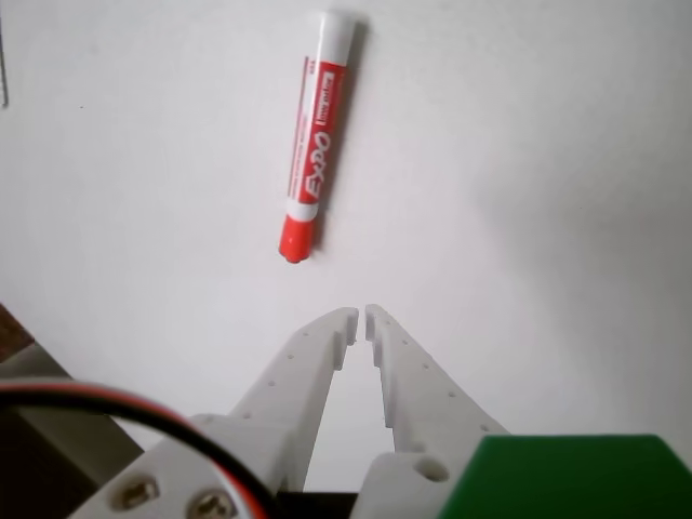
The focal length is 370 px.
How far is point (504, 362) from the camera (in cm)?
20.3
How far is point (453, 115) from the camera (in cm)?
15.5
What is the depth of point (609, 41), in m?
0.130
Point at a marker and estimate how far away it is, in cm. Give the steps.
Position in the image: (322, 65)
Edge pixels: (295, 134), (333, 140)
Apparent size = √((333 − 295)² + (140 − 134)²) = 38 px
Actual size ≈ 1.6 cm
Distance = focal length × actual size / apparent size = 370 × 1.6 / 38 = 15.6 cm
